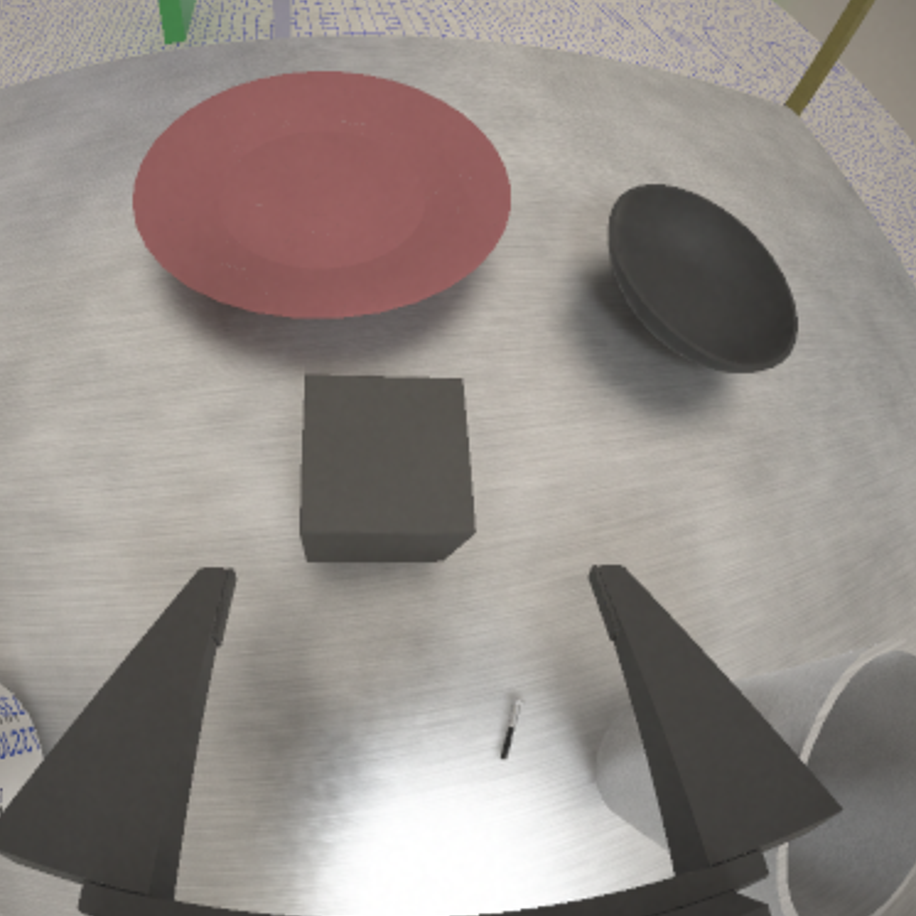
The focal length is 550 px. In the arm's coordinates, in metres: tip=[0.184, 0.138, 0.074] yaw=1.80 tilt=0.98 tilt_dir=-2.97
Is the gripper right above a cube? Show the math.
Cube: pixel (384, 470)
Spot straight below the gripper: (383, 606)
Offset right in the image ≈ -0.005 m
Offset up in the image ≈ 0.036 m
Image right, in the arm's axes = (cos(yaw), sin(yaw)) = (cos(1.80), sin(1.80)) = (-0.227, 0.974)
Image up, in the arm's axes = (-sin(yaw), cos(yaw)) = (-0.974, -0.227)
Move = offset right × image right + offset up × image up = -0.005 × (-0.227, 0.974) + 0.036 × (-0.974, -0.227) = (-0.034, -0.013) m
New position = tip + move = (0.184, 0.138) + (-0.034, -0.013) = (0.150, 0.125) m
Length of the move = √((-0.034)² + (-0.013)²) = 0.036 m
Lined up (within 0.02 m)? 0.036 ≥ 0.02, so no
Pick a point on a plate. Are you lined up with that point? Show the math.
Plate: pixel (320, 195)
Spot straight below the gripper: (383, 606)
Offset right in the image ≈ -0.033 m
Offset up in the image ≈ 0.199 m
Image right, in the arm's axes = (cos(yaw), sin(yaw)) = (cos(1.80), sin(1.80)) = (-0.227, 0.974)
Image up, in the arm's axes = (-sin(yaw), cos(yaw)) = (-0.974, -0.227)
Move = offset right × image right + offset up × image up = -0.033 × (-0.227, 0.974) + 0.199 × (-0.974, -0.227) = (-0.186, -0.077) m
New position = tip + move = (0.184, 0.138) + (-0.186, -0.077) = (-0.002, 0.061) m
Length of the move = √((-0.186)² + (-0.077)²) = 0.201 m
Lined up (within 0.02 m)? 0.201 ≥ 0.02, so no
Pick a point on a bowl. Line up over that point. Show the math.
Bowl: pixel (701, 281)
Spot straight below the gripper: (383, 606)
Offset right in the image ≈ 0.183 m
Offset up in the image ≈ 0.168 m
Image right, in the arm's axes = (cos(yaw), sin(yaw)) = (cos(1.80), sin(1.80)) = (-0.227, 0.974)
Image up, in the arm's axes = (-sin(yaw), cos(yaw)) = (-0.974, -0.227)
Move = offset right × image right + offset up × image up = 0.183 × (-0.227, 0.974) + 0.168 × (-0.974, -0.227) = (-0.205, 0.140) m
New position = tip + move = (0.184, 0.138) + (-0.205, 0.140) = (-0.021, 0.278) m
Length of the move = √((-0.205)² + 0.140²) = 0.248 m
Lined up before the move (within 0.02 m)? 0.248 ≥ 0.02, so no
